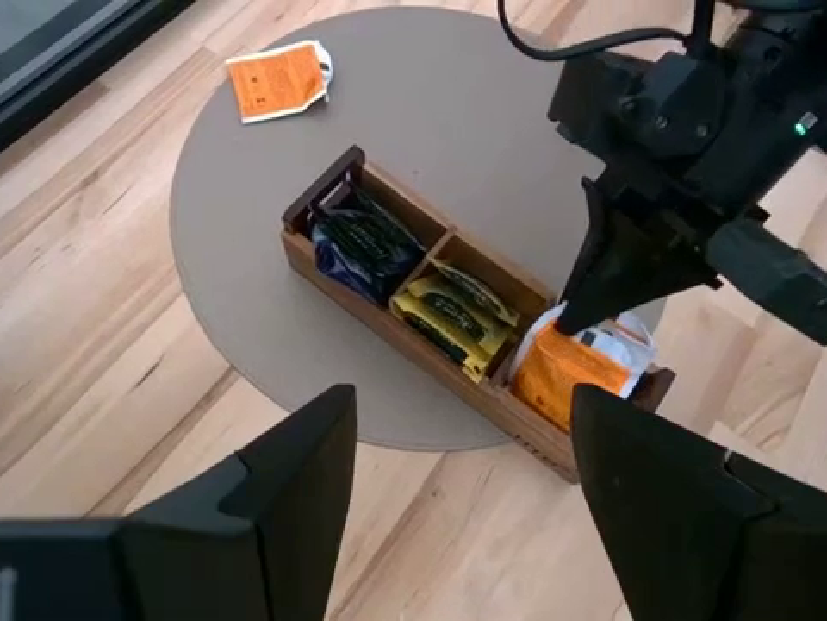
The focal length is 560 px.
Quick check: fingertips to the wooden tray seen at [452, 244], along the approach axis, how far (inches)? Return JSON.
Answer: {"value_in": 10.2}
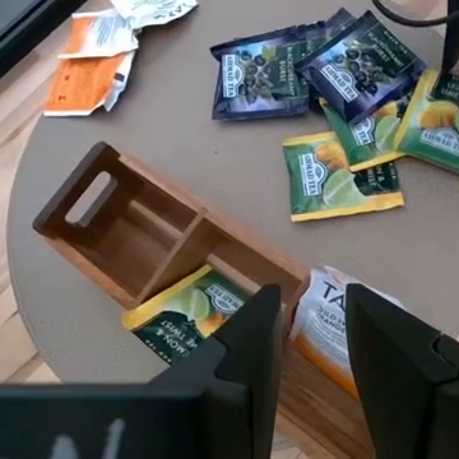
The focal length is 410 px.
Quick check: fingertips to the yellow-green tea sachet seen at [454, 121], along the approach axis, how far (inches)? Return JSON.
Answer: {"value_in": 7.7}
